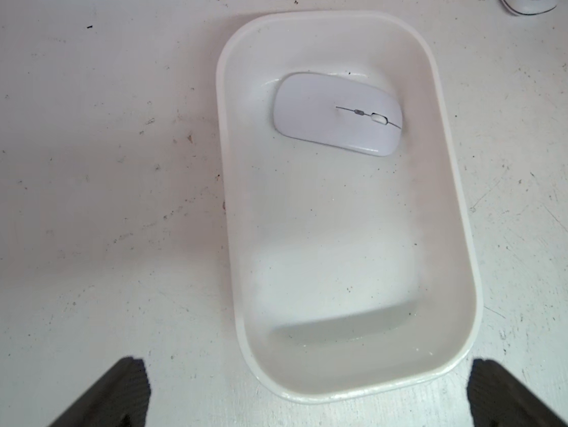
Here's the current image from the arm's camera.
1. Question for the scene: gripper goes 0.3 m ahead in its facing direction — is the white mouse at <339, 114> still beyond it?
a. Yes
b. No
b
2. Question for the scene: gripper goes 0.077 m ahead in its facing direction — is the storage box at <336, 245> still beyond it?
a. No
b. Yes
b
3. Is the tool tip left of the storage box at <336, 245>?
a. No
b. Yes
b
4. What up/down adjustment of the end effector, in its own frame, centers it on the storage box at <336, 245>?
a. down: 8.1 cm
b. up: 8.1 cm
a
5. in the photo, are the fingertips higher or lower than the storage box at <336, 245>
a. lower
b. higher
a
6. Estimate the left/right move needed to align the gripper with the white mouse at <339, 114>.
Right: 1.6 cm
